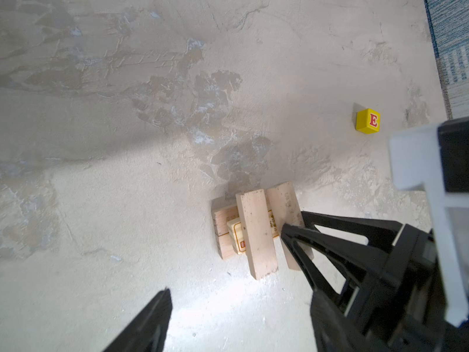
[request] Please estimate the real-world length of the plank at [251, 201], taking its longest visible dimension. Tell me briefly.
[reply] 7.5 cm.
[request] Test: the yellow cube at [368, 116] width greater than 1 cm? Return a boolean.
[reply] True
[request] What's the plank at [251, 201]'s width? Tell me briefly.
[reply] 2.7 cm wide.
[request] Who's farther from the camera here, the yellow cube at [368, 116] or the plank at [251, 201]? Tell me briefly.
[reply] The yellow cube, I'd say.
